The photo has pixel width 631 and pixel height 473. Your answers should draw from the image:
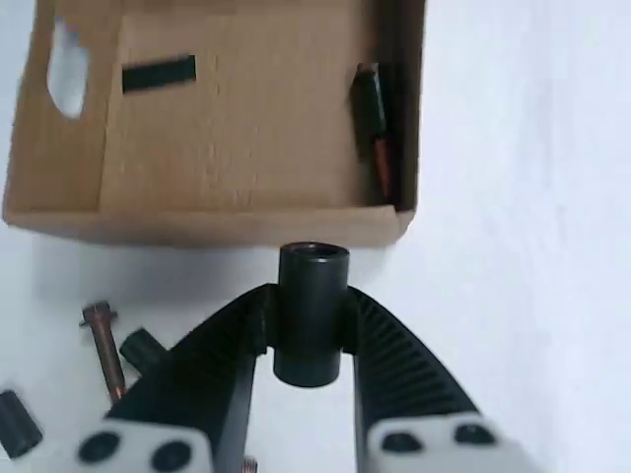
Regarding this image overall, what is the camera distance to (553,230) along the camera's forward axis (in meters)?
0.222

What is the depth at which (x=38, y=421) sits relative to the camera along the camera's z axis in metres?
0.246

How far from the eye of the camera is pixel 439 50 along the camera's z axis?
242mm

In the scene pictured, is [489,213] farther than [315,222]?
Yes

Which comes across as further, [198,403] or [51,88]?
[51,88]

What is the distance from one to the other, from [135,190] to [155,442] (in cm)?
20.7

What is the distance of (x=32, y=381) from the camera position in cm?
25.0

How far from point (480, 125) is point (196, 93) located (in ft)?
0.523

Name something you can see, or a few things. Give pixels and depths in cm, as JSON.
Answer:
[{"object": "black sleeve", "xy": [311, 297], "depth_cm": 12.6}]

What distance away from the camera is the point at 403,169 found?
216 mm

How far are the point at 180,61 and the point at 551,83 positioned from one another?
206 mm

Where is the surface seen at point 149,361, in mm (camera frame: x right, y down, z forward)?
(-90, 64, 230)

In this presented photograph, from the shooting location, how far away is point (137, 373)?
24.2 centimetres

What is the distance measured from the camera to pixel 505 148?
0.756ft

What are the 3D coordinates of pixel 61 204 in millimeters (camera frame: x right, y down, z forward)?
(-137, -17, 233)

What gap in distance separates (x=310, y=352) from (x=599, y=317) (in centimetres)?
16.0

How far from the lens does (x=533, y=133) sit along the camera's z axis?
0.229 meters

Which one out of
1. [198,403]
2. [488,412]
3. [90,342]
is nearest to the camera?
[198,403]
